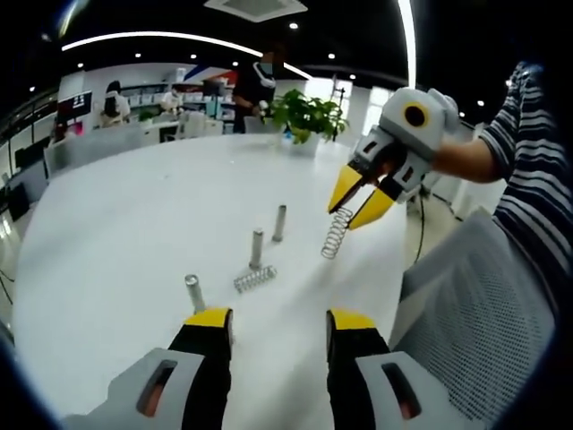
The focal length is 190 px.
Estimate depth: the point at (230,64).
3937 millimeters or so.

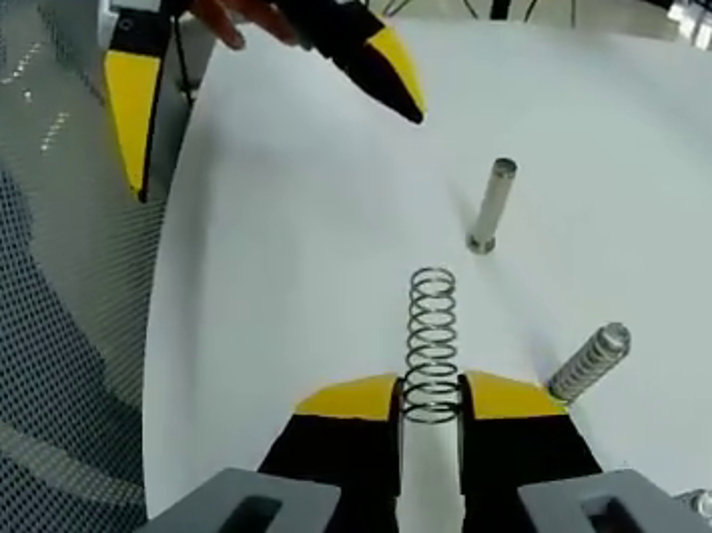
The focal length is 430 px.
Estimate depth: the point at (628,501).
48 millimeters or so.

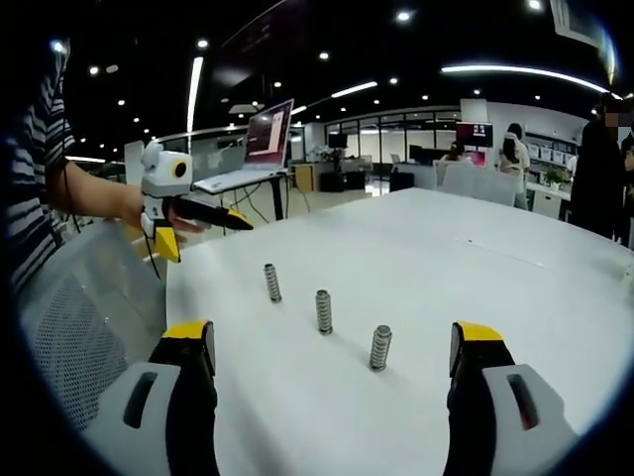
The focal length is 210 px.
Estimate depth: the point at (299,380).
165 millimeters or so.

